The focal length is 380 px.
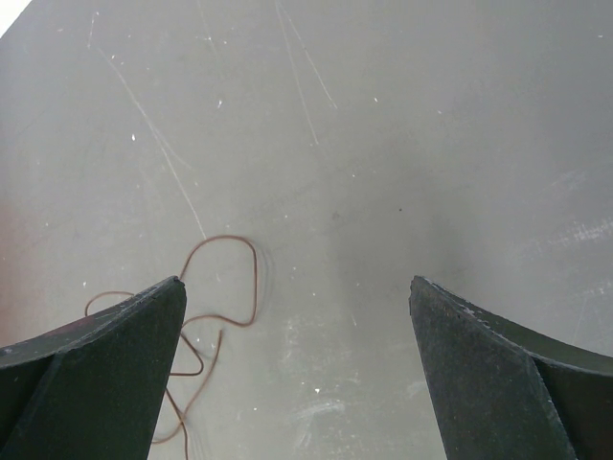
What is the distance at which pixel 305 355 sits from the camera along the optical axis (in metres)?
0.257

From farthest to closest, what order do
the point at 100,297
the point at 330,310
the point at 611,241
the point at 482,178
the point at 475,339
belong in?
the point at 100,297 > the point at 330,310 > the point at 482,178 > the point at 611,241 > the point at 475,339

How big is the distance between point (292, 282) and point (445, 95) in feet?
0.515

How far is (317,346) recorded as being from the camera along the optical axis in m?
0.253

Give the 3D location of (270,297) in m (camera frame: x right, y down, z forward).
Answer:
(-0.026, 0.047, 0.275)

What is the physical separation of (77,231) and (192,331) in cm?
20.1

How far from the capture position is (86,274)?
389mm

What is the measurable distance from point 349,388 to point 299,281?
0.077 metres

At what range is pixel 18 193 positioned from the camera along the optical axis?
18.79 inches

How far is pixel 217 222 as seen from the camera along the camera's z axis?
12.07 inches

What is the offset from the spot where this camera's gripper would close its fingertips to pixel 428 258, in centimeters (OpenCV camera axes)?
(7.7, -0.5, 7.4)

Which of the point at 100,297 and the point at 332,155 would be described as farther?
the point at 100,297

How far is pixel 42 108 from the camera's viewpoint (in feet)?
1.534

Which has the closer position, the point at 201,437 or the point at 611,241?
the point at 611,241

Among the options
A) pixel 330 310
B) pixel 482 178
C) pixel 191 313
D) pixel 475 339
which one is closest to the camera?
pixel 475 339

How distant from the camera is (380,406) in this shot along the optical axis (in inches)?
9.01

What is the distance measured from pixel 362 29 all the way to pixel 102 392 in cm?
26.3

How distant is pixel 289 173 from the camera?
0.277 m

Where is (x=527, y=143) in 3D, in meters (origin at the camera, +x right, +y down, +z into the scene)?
(0.121, -0.049, 0.203)

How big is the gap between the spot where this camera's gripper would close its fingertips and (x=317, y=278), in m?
0.110

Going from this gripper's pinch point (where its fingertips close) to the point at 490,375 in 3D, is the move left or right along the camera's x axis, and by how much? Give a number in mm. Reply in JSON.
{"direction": "right", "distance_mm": 46}

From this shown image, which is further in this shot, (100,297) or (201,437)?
(100,297)

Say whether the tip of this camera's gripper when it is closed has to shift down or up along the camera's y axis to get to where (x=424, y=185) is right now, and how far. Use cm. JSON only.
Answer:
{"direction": "up", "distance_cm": 4.9}

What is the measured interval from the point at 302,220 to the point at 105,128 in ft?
0.875

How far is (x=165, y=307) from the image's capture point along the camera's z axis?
5.01 inches

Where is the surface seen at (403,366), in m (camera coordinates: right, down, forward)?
(0.058, 0.080, 0.224)

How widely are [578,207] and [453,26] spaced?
0.427 feet
